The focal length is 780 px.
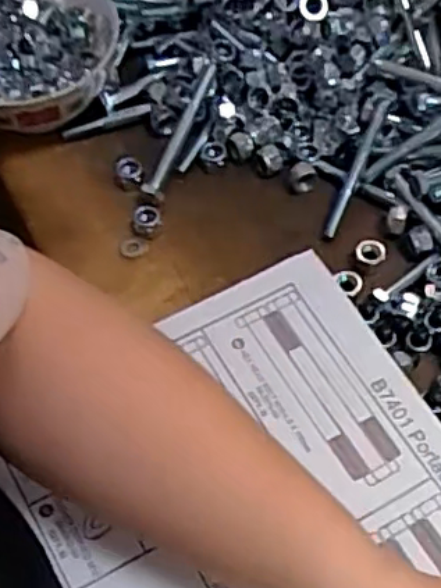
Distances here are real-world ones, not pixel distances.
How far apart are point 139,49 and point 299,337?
284 millimetres

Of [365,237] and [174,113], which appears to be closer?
[365,237]

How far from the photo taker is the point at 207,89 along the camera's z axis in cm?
56.1

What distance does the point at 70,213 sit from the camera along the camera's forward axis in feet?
1.797

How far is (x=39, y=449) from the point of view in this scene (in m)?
0.319

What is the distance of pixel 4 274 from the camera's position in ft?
1.027

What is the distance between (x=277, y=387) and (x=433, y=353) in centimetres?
9.9

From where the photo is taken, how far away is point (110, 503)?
1.030 ft

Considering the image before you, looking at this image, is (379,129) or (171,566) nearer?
(171,566)

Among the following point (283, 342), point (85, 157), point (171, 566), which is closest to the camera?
point (171, 566)

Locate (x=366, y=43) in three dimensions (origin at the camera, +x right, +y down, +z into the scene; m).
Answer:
(0.098, -0.163, 0.543)

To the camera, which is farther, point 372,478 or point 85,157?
point 85,157

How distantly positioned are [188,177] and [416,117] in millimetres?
155

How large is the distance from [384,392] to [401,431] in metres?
0.025

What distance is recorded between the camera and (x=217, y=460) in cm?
30.4

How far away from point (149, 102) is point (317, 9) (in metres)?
0.129

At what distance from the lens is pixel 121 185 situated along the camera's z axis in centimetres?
54.6

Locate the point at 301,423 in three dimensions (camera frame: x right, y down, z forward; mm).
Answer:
(43, 70, 415)

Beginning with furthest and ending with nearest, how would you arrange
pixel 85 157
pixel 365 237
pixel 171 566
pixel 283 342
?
1. pixel 85 157
2. pixel 365 237
3. pixel 283 342
4. pixel 171 566

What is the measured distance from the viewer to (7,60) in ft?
1.826

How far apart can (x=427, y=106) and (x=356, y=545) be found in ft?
1.047

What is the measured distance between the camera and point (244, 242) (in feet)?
1.682

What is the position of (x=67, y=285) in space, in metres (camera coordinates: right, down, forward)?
(-0.061, -0.002, 0.326)
